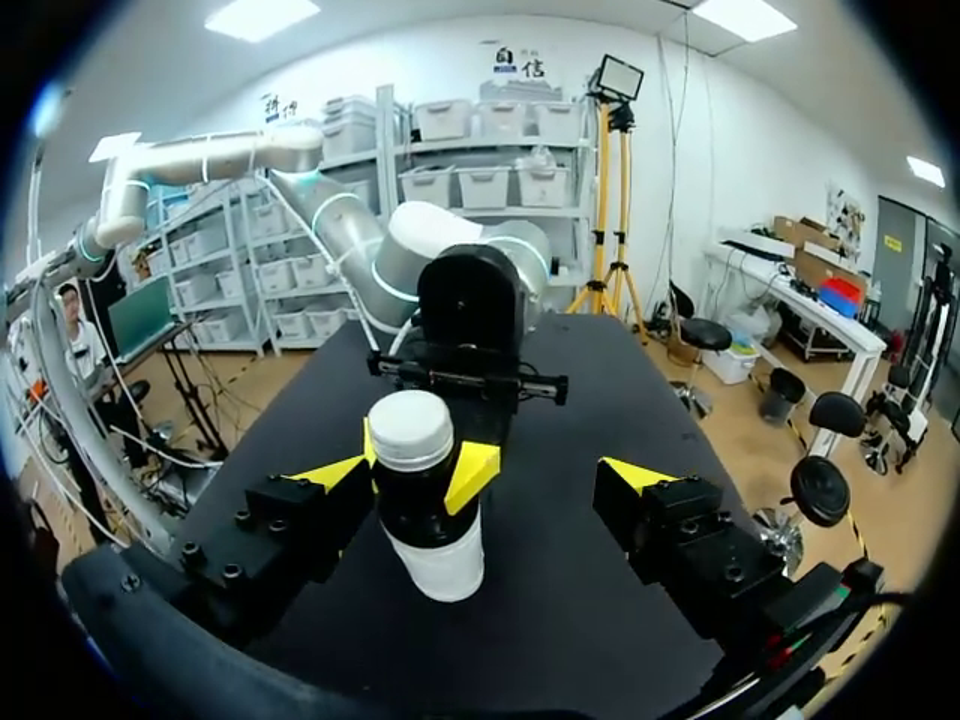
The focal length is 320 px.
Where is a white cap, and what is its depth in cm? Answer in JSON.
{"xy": [411, 426], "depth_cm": 13.4}
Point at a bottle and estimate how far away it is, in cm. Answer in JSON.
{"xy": [438, 543], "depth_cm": 15.2}
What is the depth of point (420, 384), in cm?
21.9
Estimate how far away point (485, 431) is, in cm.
17.4
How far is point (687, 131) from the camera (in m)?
1.641
